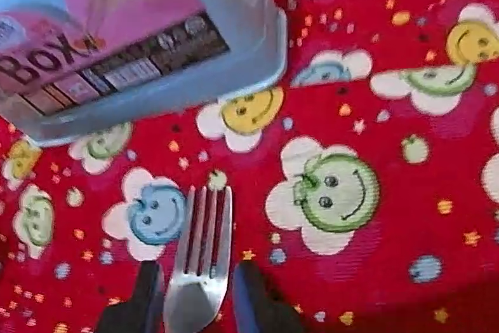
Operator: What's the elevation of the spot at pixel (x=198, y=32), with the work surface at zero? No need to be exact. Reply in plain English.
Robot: The spot at pixel (x=198, y=32) is 0.03 m above the work surface.
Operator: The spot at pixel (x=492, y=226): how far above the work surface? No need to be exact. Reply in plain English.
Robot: The spot at pixel (x=492, y=226) is 0.00 m above the work surface.
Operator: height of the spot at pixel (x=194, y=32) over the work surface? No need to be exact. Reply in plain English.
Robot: The spot at pixel (x=194, y=32) is 0.03 m above the work surface.
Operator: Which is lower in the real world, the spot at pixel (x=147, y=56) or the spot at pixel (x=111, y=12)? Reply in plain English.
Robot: Of the spot at pixel (x=147, y=56) and the spot at pixel (x=111, y=12), the spot at pixel (x=147, y=56) is lower.
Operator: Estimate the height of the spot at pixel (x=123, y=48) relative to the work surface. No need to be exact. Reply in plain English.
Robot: Measured up from the work surface, the spot at pixel (x=123, y=48) is at 0.04 m.
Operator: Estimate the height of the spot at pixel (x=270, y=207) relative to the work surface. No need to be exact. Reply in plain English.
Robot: Relative to the work surface, the height of the spot at pixel (x=270, y=207) is 0.00 m.
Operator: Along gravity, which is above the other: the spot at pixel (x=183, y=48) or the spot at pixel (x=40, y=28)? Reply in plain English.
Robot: The one that's higher is the spot at pixel (x=40, y=28).
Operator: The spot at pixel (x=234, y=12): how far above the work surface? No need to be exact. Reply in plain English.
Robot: Relative to the work surface, the height of the spot at pixel (x=234, y=12) is 0.03 m.
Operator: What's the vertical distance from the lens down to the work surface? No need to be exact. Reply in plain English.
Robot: The lens's height over the work surface is 0.11 m.
